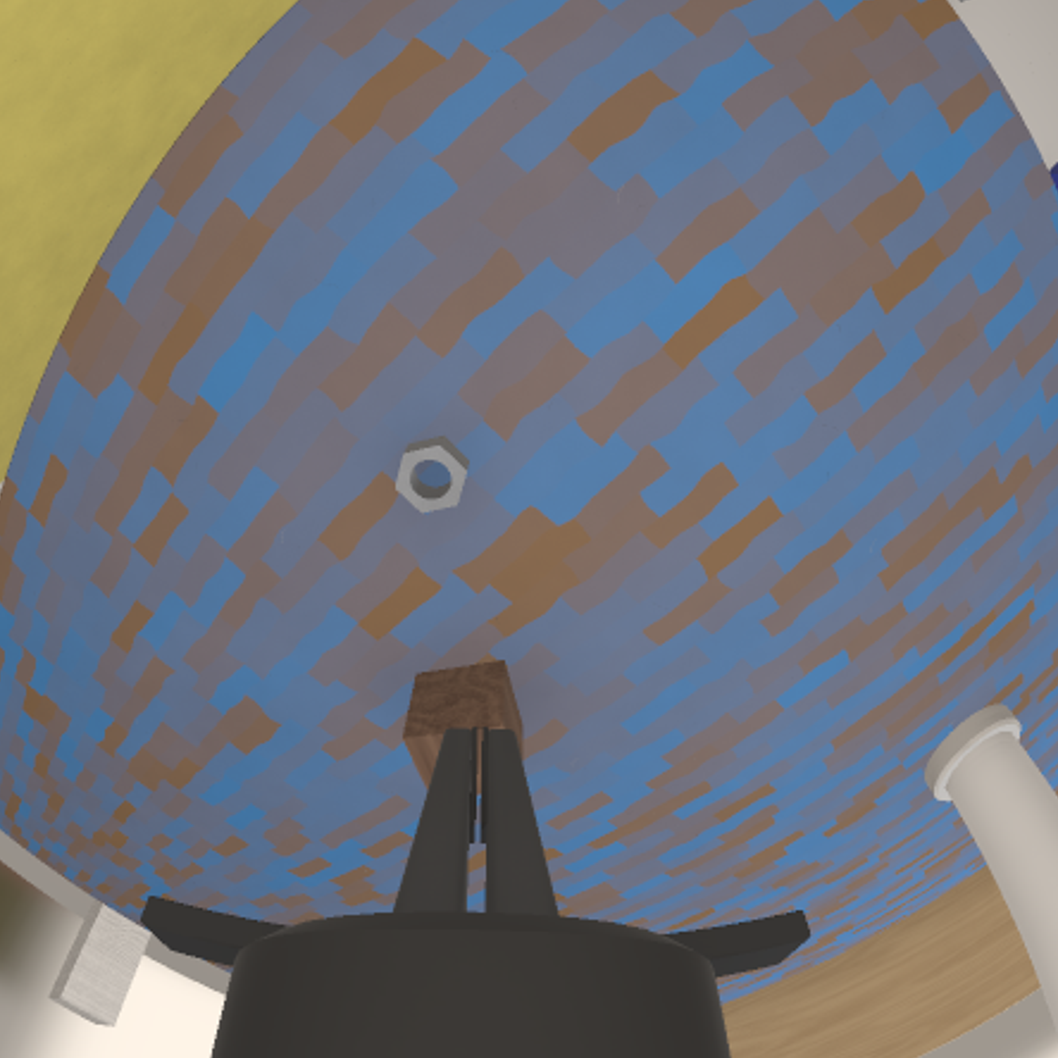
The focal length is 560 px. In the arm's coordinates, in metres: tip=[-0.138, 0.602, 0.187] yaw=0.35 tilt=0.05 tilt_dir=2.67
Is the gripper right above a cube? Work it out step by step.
Cube: pixel (458, 706)
Spot straight below the gripper: (494, 505)
Gap right in the picture ≈ -0.014 m
Gap up in the picture ≈ -0.087 m
Picture right, in the arm's axes = (cos(yaw), sin(yaw)) = (cos(0.35), sin(0.35)) = (0.939, 0.343)
Picture up, in the arm's axes = (-sin(yaw), cos(yaw)) = (-0.343, 0.939)
Move = gap right * picture right + gap up * picture up = -0.014 * (0.939, 0.343) + (-0.087) * (-0.343, 0.939) = (0.017, -0.086) m
Target = tip + move = (-0.138, 0.602) + (0.017, -0.086) = (-0.121, 0.516) m
Distance to move = sqrt(0.017^2 + (-0.086)^2) = 0.088 m
Lined up (within 0.02 m)? 0.088 >= 0.02, so no
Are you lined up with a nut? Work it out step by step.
Nut: pixel (425, 492)
Spot straight below the gripper: (494, 505)
Gap right in the picture ≈ -0.028 m
Gap up in the picture ≈ 0.008 m
Picture right, in the arm's axes = (cos(yaw), sin(yaw)) = (cos(0.35), sin(0.35)) = (0.939, 0.343)
Picture up, in the arm's axes = (-sin(yaw), cos(yaw)) = (-0.343, 0.939)
Move = gap right * picture right + gap up * picture up = -0.028 * (0.939, 0.343) + 0.008 * (-0.343, 0.939) = (-0.029, -0.002) m
Target = tip + move = (-0.138, 0.602) + (-0.029, -0.002) = (-0.167, 0.600) m
Distance to move = sqrt((-0.029)^2 + (-0.002)^2) = 0.029 m
Lined up (within 0.02 m)? 0.029 >= 0.02, so no
